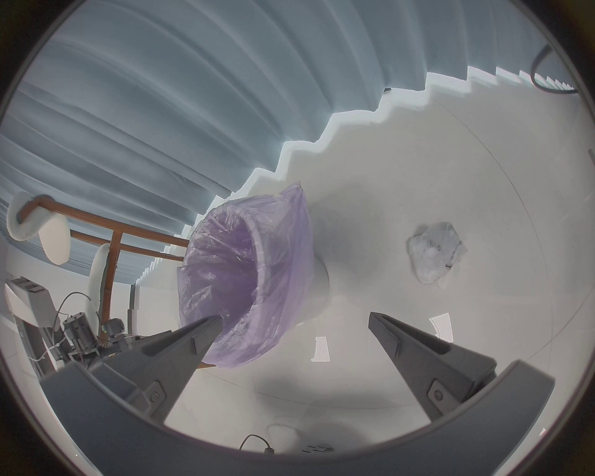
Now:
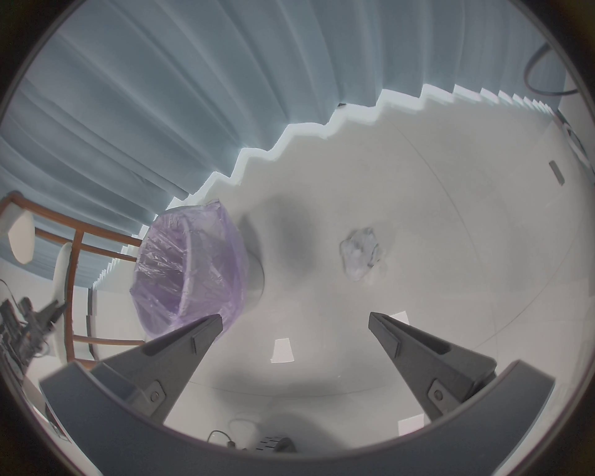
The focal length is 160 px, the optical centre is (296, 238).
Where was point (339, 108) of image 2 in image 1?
[386, 94]
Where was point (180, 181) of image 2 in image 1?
[222, 179]
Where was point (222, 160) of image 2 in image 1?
[265, 155]
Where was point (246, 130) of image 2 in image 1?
[290, 122]
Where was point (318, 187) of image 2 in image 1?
[376, 178]
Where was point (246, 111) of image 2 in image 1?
[290, 99]
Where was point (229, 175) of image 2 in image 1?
[273, 170]
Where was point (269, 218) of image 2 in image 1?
[322, 213]
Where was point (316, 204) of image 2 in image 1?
[376, 197]
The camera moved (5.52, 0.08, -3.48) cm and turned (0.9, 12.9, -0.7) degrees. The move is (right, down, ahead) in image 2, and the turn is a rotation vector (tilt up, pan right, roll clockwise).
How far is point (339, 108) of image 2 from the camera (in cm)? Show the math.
Match in image 1: (386, 94)
Lens distortion: too large to triangulate
Depth by eye ≈ 51.0 cm
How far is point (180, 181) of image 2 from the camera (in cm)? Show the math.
Match in image 1: (222, 179)
Lens distortion: too large to triangulate
Depth by eye ≈ 52.3 cm
